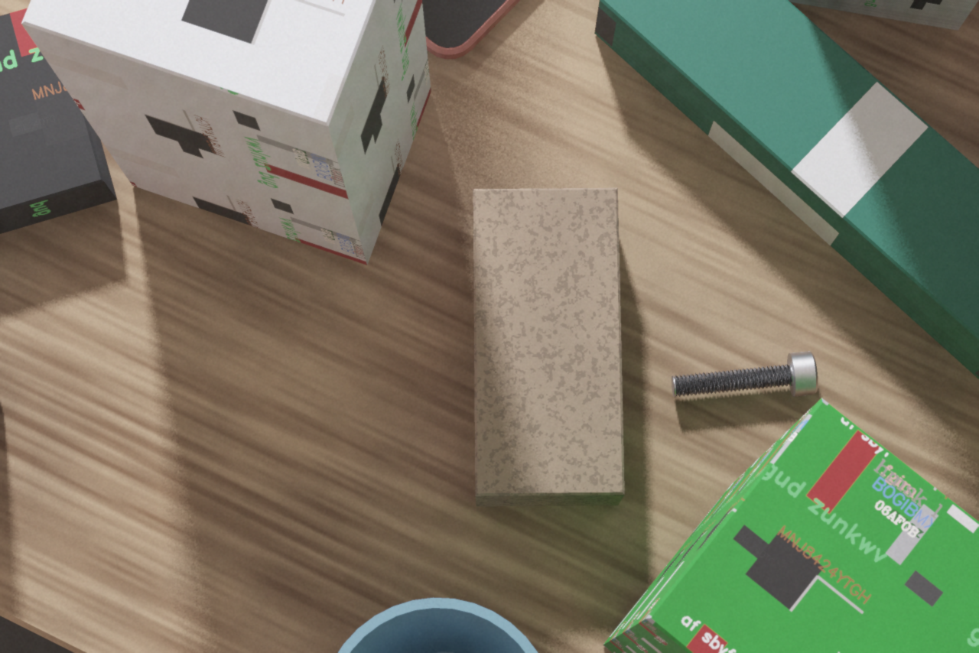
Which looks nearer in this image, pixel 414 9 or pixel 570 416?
pixel 414 9

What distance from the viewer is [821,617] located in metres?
0.478

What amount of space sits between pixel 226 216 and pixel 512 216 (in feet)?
0.351

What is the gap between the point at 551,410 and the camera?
0.649 metres

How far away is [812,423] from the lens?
487 mm

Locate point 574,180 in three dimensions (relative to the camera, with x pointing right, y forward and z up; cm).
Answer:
(3.0, 70.0, 5.2)

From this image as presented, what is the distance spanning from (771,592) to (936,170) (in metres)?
0.234

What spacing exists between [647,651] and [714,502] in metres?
0.129

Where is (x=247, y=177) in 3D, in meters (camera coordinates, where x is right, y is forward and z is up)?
(-0.077, 0.624, 0.047)

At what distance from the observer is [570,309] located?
65.6 cm

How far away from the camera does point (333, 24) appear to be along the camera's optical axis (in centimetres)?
53.4

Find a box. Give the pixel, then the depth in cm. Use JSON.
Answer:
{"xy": [251, 103], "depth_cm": 53.4}

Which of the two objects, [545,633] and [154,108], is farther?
[545,633]

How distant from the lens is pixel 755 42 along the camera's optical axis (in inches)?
26.49

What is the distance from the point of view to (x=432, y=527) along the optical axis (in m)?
0.677

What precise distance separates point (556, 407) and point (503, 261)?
52 mm

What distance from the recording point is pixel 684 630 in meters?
0.477

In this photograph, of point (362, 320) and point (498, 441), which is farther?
point (362, 320)
